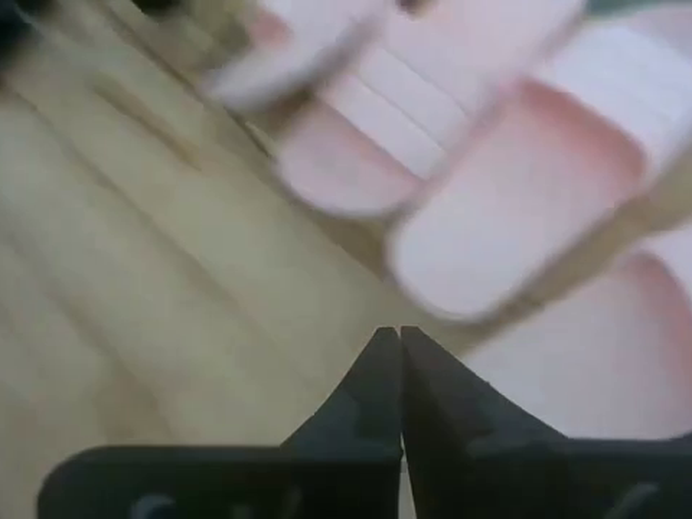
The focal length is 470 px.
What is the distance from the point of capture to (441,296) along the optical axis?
274 mm

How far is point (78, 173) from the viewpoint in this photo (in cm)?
57.3

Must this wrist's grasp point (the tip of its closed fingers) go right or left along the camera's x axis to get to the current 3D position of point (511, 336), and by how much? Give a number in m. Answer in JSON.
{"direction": "right", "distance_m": 0.080}

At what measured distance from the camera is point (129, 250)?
1.744ft

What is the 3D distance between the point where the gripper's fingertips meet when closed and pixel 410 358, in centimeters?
2.1

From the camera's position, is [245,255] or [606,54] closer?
[606,54]

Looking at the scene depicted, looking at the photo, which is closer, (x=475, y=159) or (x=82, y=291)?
(x=475, y=159)

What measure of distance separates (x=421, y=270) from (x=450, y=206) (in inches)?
1.72

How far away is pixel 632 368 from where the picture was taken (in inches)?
9.43

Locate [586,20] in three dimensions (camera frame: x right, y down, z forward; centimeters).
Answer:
(15.6, -15.5, 29.9)

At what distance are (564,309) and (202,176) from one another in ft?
1.36

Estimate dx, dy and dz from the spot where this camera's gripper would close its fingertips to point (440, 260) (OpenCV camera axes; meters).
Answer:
(0.044, -0.019, 0.172)

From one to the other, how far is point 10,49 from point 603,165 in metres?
0.76

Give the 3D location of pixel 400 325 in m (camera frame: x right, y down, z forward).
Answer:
(0.052, 0.063, 0.446)

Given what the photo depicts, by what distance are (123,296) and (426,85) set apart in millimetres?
405

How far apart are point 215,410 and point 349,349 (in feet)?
0.48

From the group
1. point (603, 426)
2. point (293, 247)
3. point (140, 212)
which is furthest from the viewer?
point (140, 212)

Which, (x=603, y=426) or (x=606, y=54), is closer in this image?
(x=603, y=426)

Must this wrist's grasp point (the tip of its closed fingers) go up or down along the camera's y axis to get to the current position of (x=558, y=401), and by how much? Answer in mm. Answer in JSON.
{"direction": "down", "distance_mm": 57}

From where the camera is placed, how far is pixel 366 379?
77 mm

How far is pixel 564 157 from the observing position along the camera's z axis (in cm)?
27.0

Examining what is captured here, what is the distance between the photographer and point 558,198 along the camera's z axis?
0.27m

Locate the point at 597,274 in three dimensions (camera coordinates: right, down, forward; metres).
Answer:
(0.148, 0.009, 0.271)

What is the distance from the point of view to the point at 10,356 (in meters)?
0.53

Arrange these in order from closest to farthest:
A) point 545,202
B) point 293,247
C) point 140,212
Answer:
point 545,202 < point 293,247 < point 140,212

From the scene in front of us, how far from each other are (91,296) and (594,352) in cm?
50.4

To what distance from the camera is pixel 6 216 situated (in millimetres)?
581
